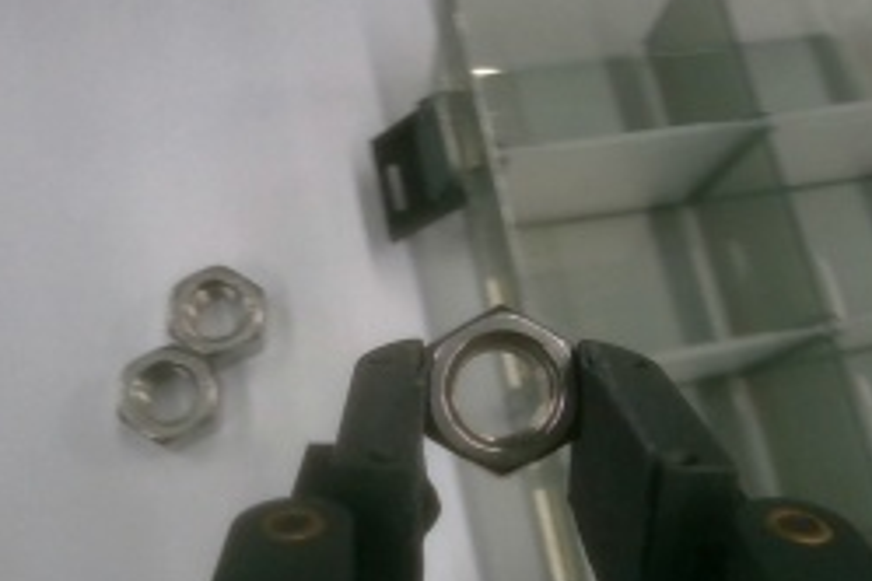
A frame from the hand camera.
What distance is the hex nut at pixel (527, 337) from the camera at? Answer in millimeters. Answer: I'd say 94 millimeters.
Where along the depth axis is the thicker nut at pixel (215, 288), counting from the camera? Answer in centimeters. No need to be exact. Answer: Somewhere near 18 centimeters.
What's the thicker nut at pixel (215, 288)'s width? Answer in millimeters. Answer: It measures about 21 millimeters.
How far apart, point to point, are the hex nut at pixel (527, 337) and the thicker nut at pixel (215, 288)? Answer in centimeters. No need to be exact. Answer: Just about 11 centimeters.
